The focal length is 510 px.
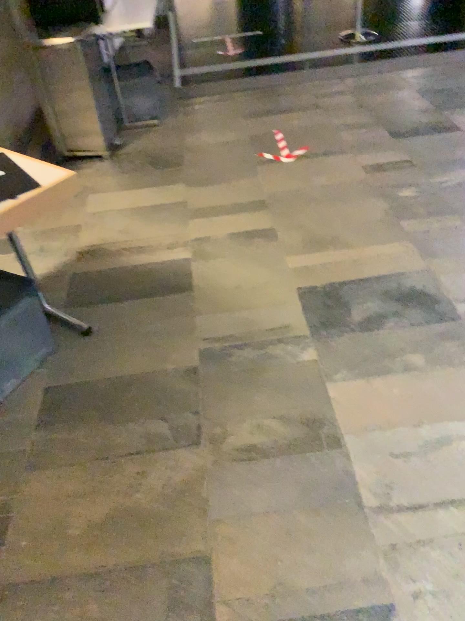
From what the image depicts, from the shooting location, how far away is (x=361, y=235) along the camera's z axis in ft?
8.48

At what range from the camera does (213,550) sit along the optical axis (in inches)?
56.7

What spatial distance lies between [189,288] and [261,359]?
1.89ft

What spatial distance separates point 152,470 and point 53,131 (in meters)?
2.76

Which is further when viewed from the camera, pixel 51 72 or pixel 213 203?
pixel 51 72

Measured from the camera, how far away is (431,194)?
2867mm

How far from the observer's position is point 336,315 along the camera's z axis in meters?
2.13

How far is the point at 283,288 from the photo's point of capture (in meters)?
2.32

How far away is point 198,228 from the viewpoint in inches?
109

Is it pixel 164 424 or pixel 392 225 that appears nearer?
pixel 164 424

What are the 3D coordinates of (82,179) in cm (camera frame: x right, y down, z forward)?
(-97, -81, 335)

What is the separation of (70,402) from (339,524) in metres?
1.05

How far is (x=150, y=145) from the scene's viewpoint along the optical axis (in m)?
3.72

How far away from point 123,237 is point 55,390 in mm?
1054

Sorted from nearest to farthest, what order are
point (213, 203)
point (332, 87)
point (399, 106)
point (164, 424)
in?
point (164, 424)
point (213, 203)
point (399, 106)
point (332, 87)

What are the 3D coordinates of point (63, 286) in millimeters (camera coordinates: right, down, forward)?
(-823, -86, 2516)

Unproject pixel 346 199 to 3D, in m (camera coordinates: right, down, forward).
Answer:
(0.64, -0.58, 2.87)

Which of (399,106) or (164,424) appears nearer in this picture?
(164,424)

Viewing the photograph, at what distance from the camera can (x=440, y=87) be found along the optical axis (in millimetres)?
4277

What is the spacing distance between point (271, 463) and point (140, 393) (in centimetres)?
57

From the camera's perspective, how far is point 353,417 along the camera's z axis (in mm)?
1736

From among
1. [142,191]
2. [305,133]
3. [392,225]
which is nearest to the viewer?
[392,225]

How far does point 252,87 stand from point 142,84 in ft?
3.99
